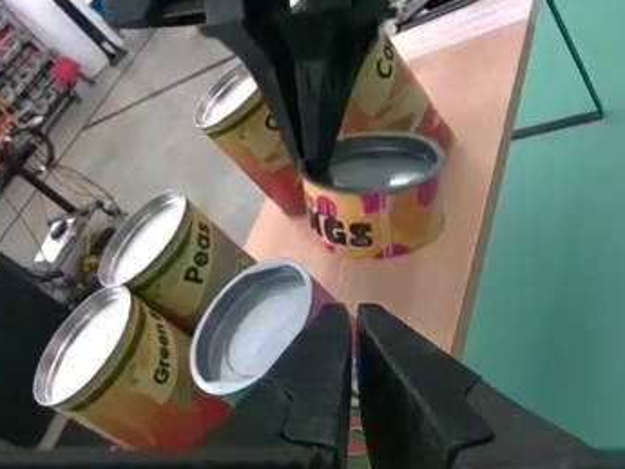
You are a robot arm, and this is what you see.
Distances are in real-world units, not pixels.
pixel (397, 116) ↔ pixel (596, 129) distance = 26 cm.
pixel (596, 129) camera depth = 50 cm.
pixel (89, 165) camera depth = 438 cm.
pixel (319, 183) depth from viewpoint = 25 cm.
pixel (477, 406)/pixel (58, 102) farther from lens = Pixel (58, 102).
